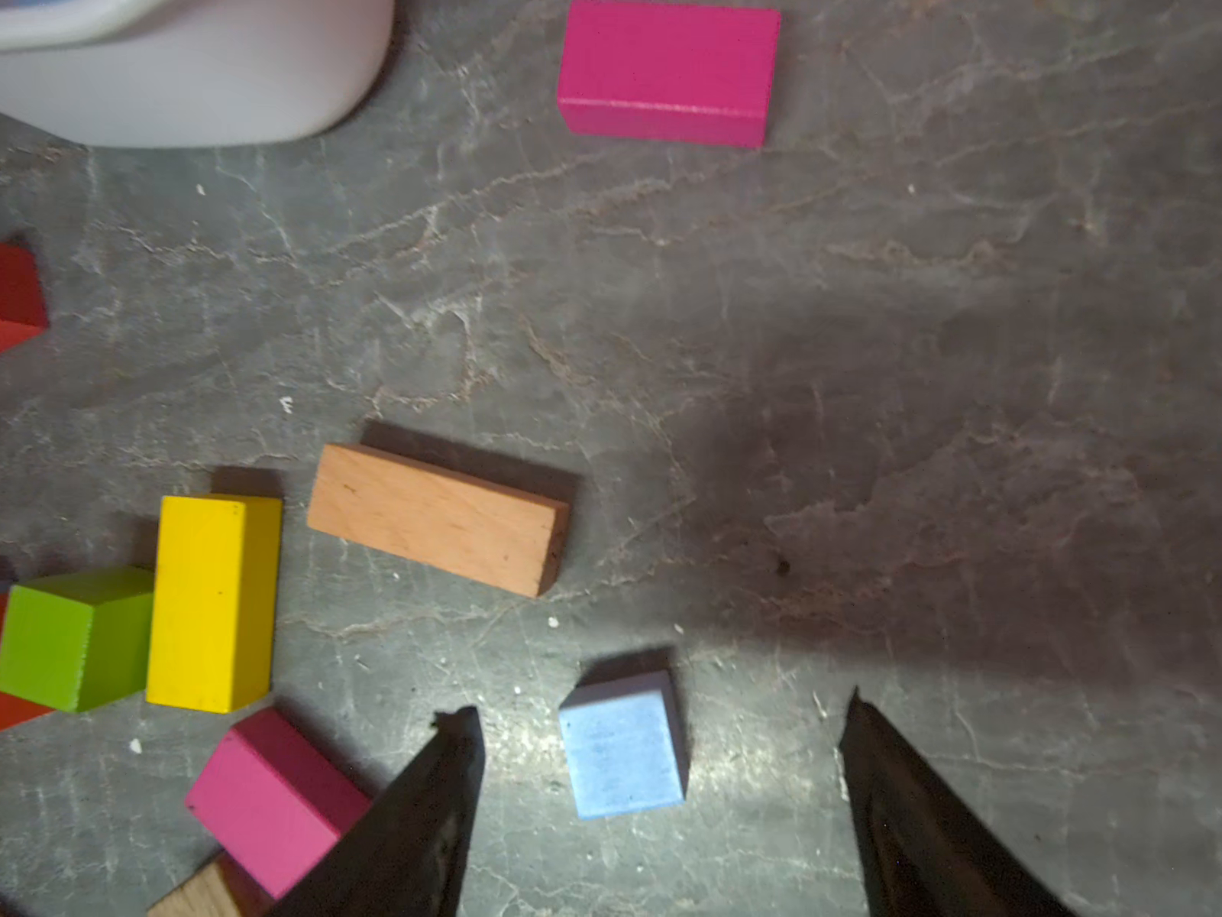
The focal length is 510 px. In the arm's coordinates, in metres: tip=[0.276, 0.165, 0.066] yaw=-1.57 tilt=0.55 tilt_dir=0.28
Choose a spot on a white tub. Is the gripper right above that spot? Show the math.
White tub: at (109, 71)
Going straight down, the gripper lands at: (693, 648)
Error right in the image: about -0.141 m
Error up in the image: about 0.139 m
Image right, in the arm's axes = (cos(yaw), sin(yaw)) = (cos(-1.57), sin(-1.57)) = (0.001, -1.000)
Image up, in the arm's axes = (-sin(yaw), cos(yaw)) = (1.000, 0.001)
Move = error right * image right + error up * image up = -0.141 * (0.001, -1.000) + 0.139 * (1.000, 0.001) = (0.139, 0.141) m
Target = tip + move = (0.276, 0.165) + (0.139, 0.141) = (0.415, 0.306) m
Length of the move = sqrt(0.139^2 + 0.141^2) = 0.198 m
Lined up (within 0.02 m)? 0.198 >= 0.02, so no
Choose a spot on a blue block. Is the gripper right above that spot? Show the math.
Blue block: at (618, 717)
Going straight down, the gripper lands at: (693, 648)
Error right in the image: about -0.019 m
Error up in the image: about -0.013 m
Image right, in the arm's axes = (cos(yaw), sin(yaw)) = (cos(-1.57), sin(-1.57)) = (0.001, -1.000)
Image up, in the arm's axes = (-sin(yaw), cos(yaw)) = (1.000, 0.001)
Move = error right * image right + error up * image up = -0.019 * (0.001, -1.000) + (-0.013) * (1.000, 0.001) = (-0.013, 0.019) m
Target = tip + move = (0.276, 0.165) + (-0.013, 0.019) = (0.263, 0.184) m
Length of the move = sqrt((-0.013)^2 + 0.019^2) = 0.023 m
Lined up (within 0.02 m)? 0.023 >= 0.02, so no
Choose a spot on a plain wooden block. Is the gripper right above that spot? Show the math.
Plain wooden block: at (480, 529)
Going straight down, the gripper lands at: (693, 648)
Error right in the image: about -0.059 m
Error up in the image: about 0.032 m
Image right, in the arm's axes = (cos(yaw), sin(yaw)) = (cos(-1.57), sin(-1.57)) = (0.001, -1.000)
Image up, in the arm's axes = (-sin(yaw), cos(yaw)) = (1.000, 0.001)
Move = error right * image right + error up * image up = -0.059 * (0.001, -1.000) + 0.032 * (1.000, 0.001) = (0.032, 0.059) m
Target = tip + move = (0.276, 0.165) + (0.032, 0.059) = (0.308, 0.224) m
Length of the move = sqrt(0.032^2 + 0.059^2) = 0.067 m
Lined up (within 0.02 m)? 0.067 >= 0.02, so no
